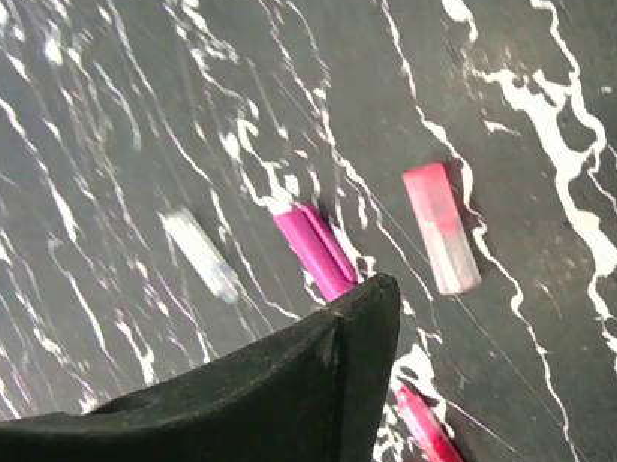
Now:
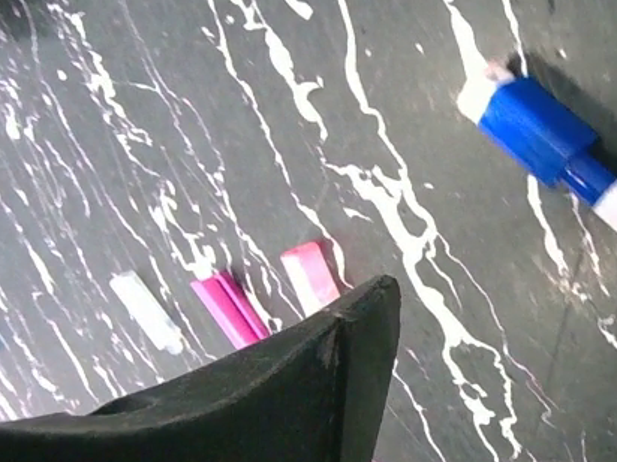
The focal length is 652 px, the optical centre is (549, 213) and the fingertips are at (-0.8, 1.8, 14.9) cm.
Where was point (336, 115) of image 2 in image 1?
[494, 12]
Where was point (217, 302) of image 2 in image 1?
[292, 241]
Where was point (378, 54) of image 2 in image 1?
out of view
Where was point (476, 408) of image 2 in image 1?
out of view
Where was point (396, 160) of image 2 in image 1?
[567, 61]
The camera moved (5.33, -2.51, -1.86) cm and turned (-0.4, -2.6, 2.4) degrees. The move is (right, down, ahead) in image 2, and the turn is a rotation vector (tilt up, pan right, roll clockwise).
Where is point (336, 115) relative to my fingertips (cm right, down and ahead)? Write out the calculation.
Match in image 1: (494, 12)
Lens distortion: small
Corrected for the turn = (494, 12) rotated by (0.4, 2.6, -2.4) degrees = (515, 9)
Shift in x = 515 − 336 = 179 px
Pixels from centre = 515 − 549 = -34 px
Depth = (focal length × move right − pixels from centre × move ahead) / shift = (652 × 5.33 − (-34) × (-1.86)) / 179 = (3475.16 − 63.24) / 179 = 3411.92 / 179 = 19.1 cm
Right of the camera = (x − centre x) × depth / focal length = (336 − 549) × 19.1 / 652 = -6.2 cm
Down from the camera = (y − centre y) × depth / focal length = (115 − 213) × 19.1 / 652 = -2.9 cm
From the fingertips = (right, down, depth) − fingertips = (-6.2, -2.9, 19.1) − (-0.8, 1.8, 14.9) = (-5.4, -4.7, 4.2) cm
Between the fingers? no
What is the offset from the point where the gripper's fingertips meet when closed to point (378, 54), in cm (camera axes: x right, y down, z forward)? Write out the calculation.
Match in image 1: out of view, so can't triangulate
Estimated depth ≈ 17.1 cm
Right of the camera = (x − centre x) × depth / focal length = (378 − 549) × 17.1 / 652 = -4.5 cm
Down from the camera = (y − centre y) × depth / focal length = (54 − 213) × 17.1 / 652 = -4.2 cm
From the fingertips = (right, down, depth) − fingertips = (-4.5, -4.2, 17.1) − (-0.8, 1.8, 14.9) = (-3.7, -6.0, 2.2) cm
Between the fingers? no
